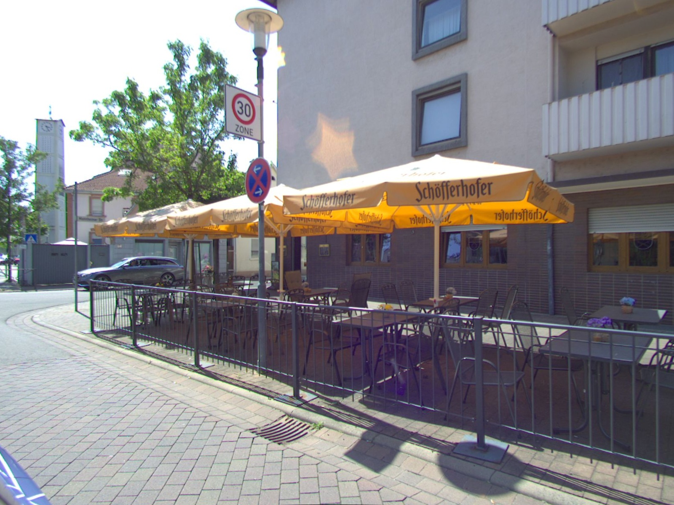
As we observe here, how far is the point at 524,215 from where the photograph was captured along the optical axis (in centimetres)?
651

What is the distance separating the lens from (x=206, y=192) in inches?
536

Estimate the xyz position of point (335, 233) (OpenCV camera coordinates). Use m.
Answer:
(-0.02, -0.38, 8.69)

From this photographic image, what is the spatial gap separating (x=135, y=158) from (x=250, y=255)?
17.8 meters

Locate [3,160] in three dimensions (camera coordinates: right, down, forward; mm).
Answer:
(-19079, -5086, 23908)

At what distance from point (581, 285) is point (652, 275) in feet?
4.21

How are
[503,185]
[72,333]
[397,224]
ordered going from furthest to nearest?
[72,333] > [397,224] > [503,185]

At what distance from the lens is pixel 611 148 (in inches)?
335

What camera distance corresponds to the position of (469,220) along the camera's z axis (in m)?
7.03

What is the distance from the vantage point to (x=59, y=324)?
9.44 metres

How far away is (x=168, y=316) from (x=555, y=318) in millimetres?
8891

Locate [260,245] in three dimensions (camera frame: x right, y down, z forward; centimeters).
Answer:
(-539, -52, 2972)

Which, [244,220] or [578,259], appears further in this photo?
[578,259]

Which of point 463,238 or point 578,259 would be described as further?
point 463,238

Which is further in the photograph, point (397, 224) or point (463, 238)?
point (463, 238)

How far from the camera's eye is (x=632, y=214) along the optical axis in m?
8.64

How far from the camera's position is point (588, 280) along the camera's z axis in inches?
360

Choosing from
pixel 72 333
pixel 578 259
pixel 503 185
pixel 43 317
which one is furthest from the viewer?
pixel 43 317

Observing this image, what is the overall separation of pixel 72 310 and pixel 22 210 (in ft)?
53.3

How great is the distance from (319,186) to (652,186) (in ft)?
23.4

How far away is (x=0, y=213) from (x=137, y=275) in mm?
11206

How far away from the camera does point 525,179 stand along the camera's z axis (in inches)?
148

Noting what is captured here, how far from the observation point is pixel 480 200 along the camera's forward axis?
13.1ft
